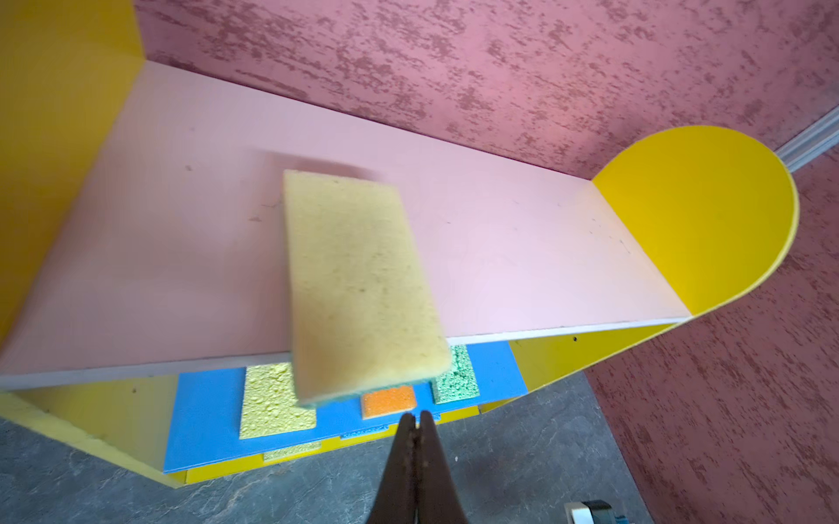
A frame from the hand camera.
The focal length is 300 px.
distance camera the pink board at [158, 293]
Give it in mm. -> 125 mm
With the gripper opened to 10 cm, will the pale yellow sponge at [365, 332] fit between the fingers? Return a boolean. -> true
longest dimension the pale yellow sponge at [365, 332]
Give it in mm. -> 114 mm
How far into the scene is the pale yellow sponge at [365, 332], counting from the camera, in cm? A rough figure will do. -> 13 cm
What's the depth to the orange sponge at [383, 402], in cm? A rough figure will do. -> 38 cm
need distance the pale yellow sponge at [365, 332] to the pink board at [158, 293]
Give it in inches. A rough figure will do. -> 3 in
